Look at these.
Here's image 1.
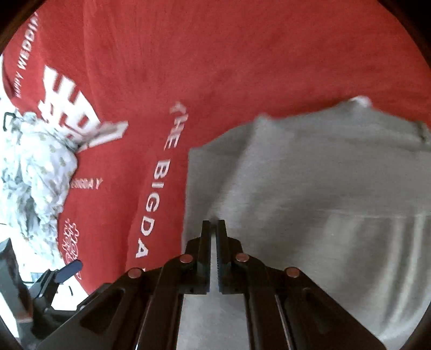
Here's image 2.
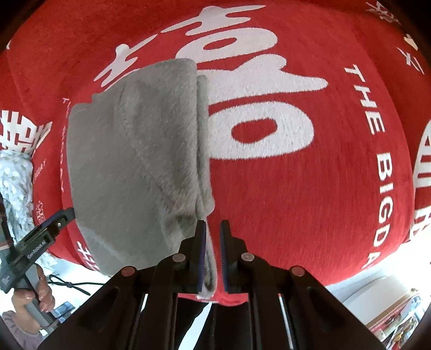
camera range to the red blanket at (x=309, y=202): 14.9 centimeters.
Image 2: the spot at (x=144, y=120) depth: 14.8 centimeters.
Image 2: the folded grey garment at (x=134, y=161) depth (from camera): 15.1 centimeters.
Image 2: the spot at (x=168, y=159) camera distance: 14.4 centimeters.
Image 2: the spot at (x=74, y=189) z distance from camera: 18.0 centimeters.
